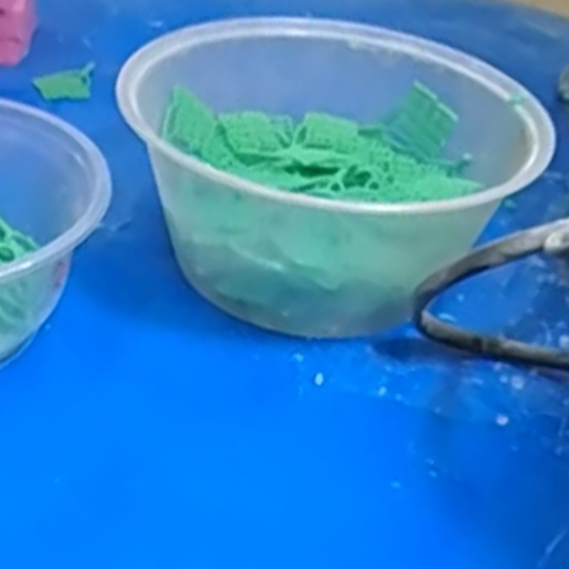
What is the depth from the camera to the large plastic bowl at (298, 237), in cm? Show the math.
Edge pixels: (124, 120), (552, 122)
Actual size across the line of sight ≈ 18.2 cm
Size in the image = sqrt((552 - 124)^2 + (122 - 120)^2) = 428 px
Focal length ≈ 970 px
Depth = focal length * actual size / size in the image = 970 * 18.2 / 428 = 41.2 cm
